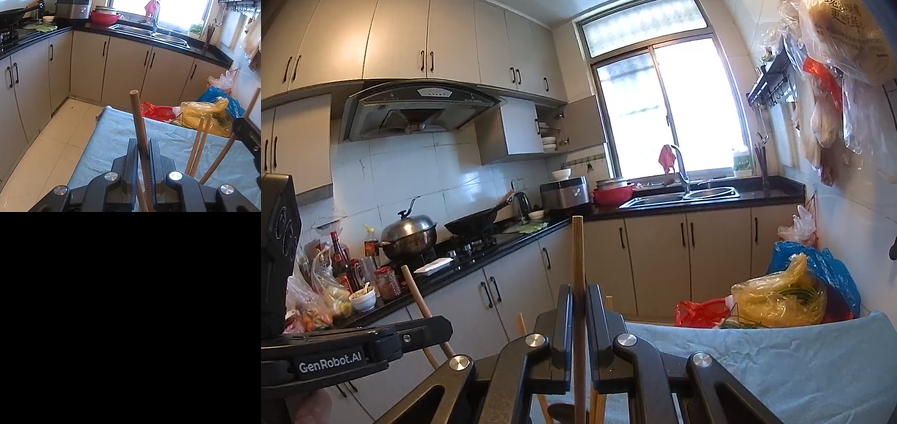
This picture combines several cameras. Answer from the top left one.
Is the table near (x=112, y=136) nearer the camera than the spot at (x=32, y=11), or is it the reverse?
The table near (x=112, y=136).
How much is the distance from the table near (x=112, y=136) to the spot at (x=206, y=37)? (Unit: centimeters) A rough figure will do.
About 163 cm.
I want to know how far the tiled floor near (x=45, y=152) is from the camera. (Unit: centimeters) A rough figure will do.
About 109 cm.
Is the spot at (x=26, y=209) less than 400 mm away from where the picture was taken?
No.
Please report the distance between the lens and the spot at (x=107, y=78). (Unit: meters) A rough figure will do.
About 1.50 m.
